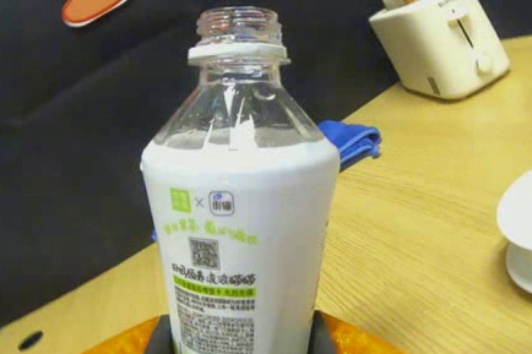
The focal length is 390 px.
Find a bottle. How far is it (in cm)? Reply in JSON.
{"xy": [240, 245], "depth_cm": 10.0}
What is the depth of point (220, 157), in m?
0.097
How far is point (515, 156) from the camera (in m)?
0.314
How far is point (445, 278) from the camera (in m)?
0.241
